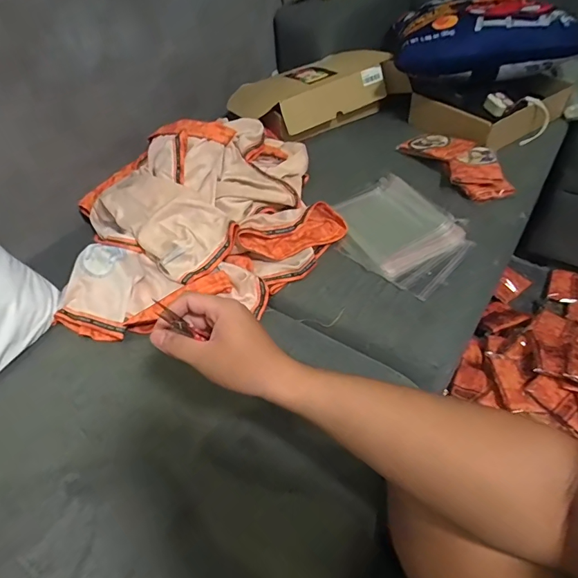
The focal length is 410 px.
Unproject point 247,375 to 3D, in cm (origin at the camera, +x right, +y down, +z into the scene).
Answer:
(-3.6, 7.5, 35.6)

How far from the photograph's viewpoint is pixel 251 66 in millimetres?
1108

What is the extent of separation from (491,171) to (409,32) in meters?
0.422

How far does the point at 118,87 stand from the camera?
2.501 ft

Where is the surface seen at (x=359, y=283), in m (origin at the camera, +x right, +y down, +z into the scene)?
(0.110, -0.008, 0.632)

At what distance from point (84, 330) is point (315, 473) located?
0.394 m

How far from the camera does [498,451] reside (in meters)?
0.323

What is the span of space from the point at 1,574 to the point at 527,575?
1.806 feet

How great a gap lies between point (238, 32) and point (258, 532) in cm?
109.9

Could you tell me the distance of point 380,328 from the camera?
0.583 metres

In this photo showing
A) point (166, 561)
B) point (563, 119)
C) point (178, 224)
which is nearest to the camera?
point (166, 561)

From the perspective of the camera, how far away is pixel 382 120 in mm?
1010

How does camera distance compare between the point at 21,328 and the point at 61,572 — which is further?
the point at 21,328

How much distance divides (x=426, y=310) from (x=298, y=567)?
0.369m

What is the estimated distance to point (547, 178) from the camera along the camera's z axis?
101.1cm

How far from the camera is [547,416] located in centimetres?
71.5

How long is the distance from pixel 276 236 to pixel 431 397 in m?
0.394

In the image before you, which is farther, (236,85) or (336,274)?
(236,85)

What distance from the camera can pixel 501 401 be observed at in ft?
2.498

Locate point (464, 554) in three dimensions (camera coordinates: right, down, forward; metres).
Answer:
(0.149, 0.226, 0.346)

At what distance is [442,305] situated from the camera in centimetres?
61.3

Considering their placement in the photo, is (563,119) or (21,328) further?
(563,119)

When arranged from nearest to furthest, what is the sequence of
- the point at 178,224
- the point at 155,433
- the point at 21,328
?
the point at 155,433 < the point at 21,328 < the point at 178,224
